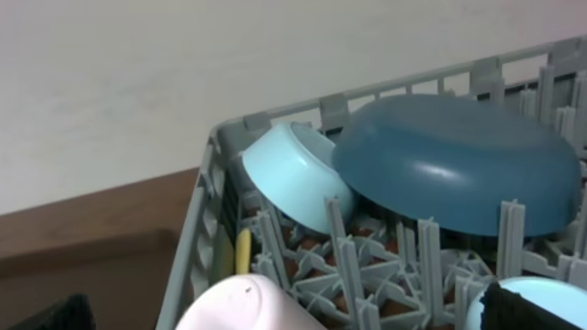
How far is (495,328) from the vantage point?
9.1 cm

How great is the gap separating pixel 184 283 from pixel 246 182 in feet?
0.872

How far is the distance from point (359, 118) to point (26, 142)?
0.523 m

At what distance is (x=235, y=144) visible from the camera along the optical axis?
1.601ft

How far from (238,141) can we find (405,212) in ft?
0.865

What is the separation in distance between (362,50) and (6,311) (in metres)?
0.544

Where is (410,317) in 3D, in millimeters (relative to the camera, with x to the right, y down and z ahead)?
(82, 108, 276)

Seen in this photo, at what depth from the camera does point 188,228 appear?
0.928ft

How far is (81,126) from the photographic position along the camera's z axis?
584 millimetres

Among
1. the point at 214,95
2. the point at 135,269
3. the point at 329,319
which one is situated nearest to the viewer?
the point at 329,319

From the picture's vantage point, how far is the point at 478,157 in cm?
27.7

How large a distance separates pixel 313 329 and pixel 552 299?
0.099m

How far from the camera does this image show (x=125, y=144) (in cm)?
60.3

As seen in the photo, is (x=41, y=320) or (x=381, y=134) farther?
(x=381, y=134)

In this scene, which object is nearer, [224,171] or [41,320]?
[41,320]

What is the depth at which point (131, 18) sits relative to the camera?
529mm

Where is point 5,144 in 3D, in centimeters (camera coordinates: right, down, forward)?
(-44.1, -3.1, 58.4)

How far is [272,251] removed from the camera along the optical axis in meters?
0.360

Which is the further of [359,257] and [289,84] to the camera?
[289,84]

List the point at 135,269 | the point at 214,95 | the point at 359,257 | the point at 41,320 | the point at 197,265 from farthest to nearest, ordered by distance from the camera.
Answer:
the point at 214,95, the point at 135,269, the point at 359,257, the point at 197,265, the point at 41,320

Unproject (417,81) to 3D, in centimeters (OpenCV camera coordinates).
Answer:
(14.7, -9.8, 47.5)

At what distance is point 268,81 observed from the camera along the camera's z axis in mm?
584

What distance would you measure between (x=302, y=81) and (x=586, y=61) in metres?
0.350
